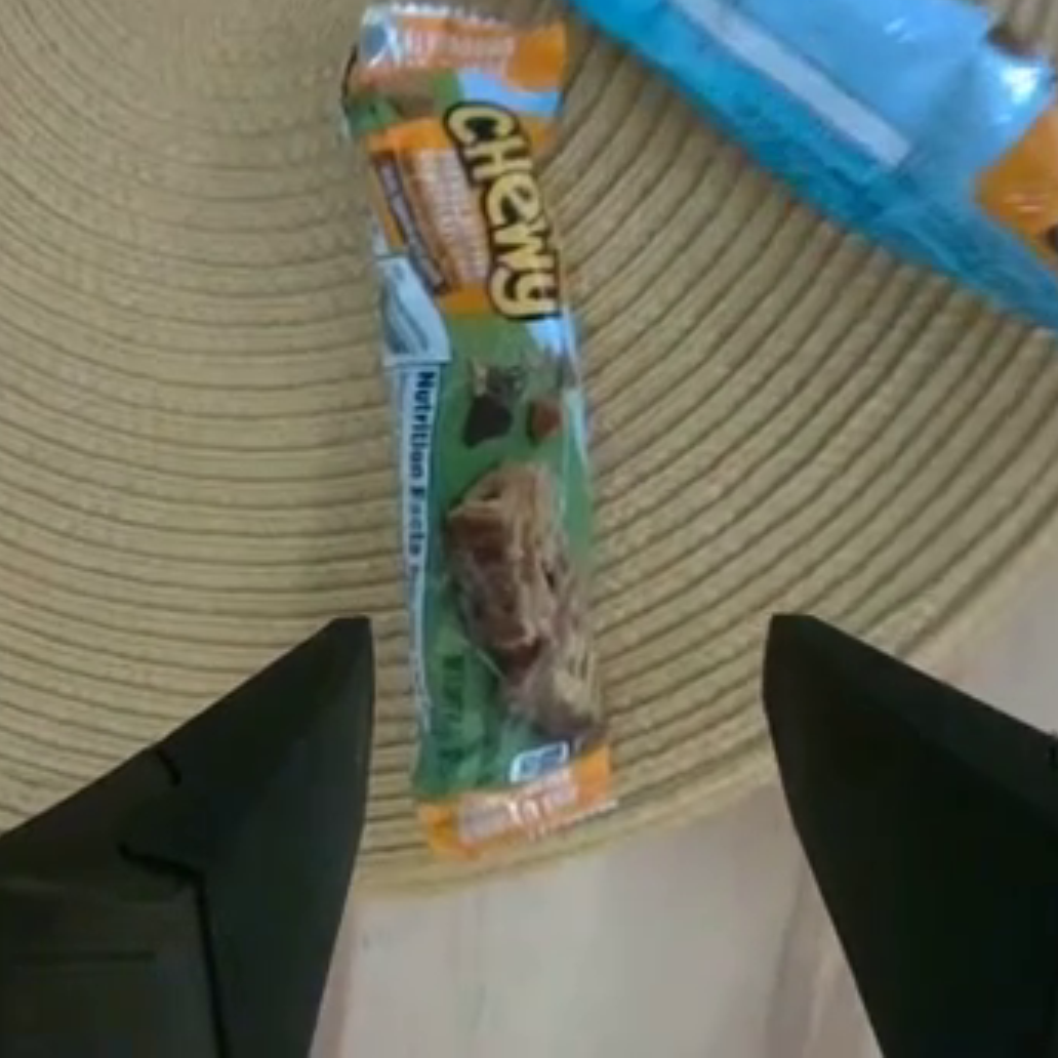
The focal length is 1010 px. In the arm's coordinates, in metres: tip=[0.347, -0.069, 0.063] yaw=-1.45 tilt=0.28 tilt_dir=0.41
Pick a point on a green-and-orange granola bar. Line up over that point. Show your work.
Green-and-orange granola bar: at (487, 459)
Going straight down, the gripper lands at: (587, 583)
Gap right in the picture ≈ -0.016 m
Gap up in the picture ≈ 0.020 m
Picture right, in the arm's axes = (cos(yaw), sin(yaw)) = (cos(-1.45), sin(-1.45)) = (0.121, -0.993)
Picture up, in the arm's axes = (-sin(yaw), cos(yaw)) = (0.993, 0.121)
Move = gap right * picture right + gap up * picture up = -0.016 * (0.121, -0.993) + 0.020 * (0.993, 0.121) = (0.018, 0.018) m
Target = tip + move = (0.347, -0.069) + (0.018, 0.018) = (0.365, -0.051) m
Distance to move = sqrt(0.018^2 + 0.018^2) = 0.025 m
Lined up before the move (within 0.02 m)? 0.025 >= 0.02, so no
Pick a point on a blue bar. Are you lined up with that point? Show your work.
Blue bar: at (871, 136)
Going straight down, the gripper lands at: (587, 583)
Gap right in the picture ≈ 0.039 m
Gap up in the picture ≈ 0.067 m
Picture right, in the arm's axes = (cos(yaw), sin(yaw)) = (cos(-1.45), sin(-1.45)) = (0.121, -0.993)
Picture up, in the arm's axes = (-sin(yaw), cos(yaw)) = (0.993, 0.121)
Move = gap right * picture right + gap up * picture up = 0.039 * (0.121, -0.993) + 0.067 * (0.993, 0.121) = (0.071, -0.031) m
Target = tip + move = (0.347, -0.069) + (0.071, -0.031) = (0.418, -0.100) m
Distance to move = sqrt(0.071^2 + (-0.031)^2) = 0.077 m
Lined up (within 0.02 m)? 0.077 >= 0.02, so no
